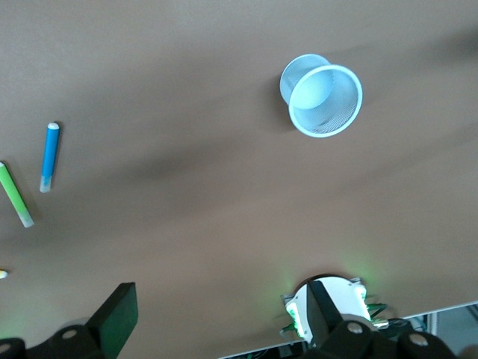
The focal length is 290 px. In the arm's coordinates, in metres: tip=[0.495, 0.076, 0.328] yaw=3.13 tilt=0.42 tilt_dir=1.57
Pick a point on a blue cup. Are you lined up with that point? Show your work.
Blue cup: at (323, 93)
Where the gripper would land: (229, 109)
Error right in the picture ≈ 0.143 m
Error up in the picture ≈ 0.024 m
Picture right, in the arm's axes = (cos(yaw), sin(yaw)) = (cos(3.13), sin(3.13)) = (-1.000, 0.012)
Picture up, in the arm's axes = (-sin(yaw), cos(yaw)) = (-0.012, -1.000)
Move = error right × picture right + error up × picture up = 0.143 × (-1.000, 0.012) + 0.024 × (-0.012, -1.000) = (-0.143, -0.022) m
Target = tip + move = (0.495, 0.076) + (-0.143, -0.022) = (0.352, 0.054) m
Distance to move = √((-0.143)² + (-0.022)²) = 0.145 m
Lined up (within 0.02 m)? 0.145 ≥ 0.02, so no
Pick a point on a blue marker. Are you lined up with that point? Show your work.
Blue marker: at (54, 129)
Where the gripper would land: (229, 109)
Error right in the picture ≈ -0.270 m
Error up in the picture ≈ -0.020 m
Picture right, in the arm's axes = (cos(yaw), sin(yaw)) = (cos(3.13), sin(3.13)) = (-1.000, 0.012)
Picture up, in the arm's axes = (-sin(yaw), cos(yaw)) = (-0.012, -1.000)
Move = error right × picture right + error up × picture up = -0.270 × (-1.000, 0.012) + (-0.020) × (-0.012, -1.000) = (0.270, 0.017) m
Target = tip + move = (0.495, 0.076) + (0.270, 0.017) = (0.765, 0.093) m
Distance to move = √(0.270² + 0.017²) = 0.271 m
Lined up (within 0.02 m)? 0.271 ≥ 0.02, so no
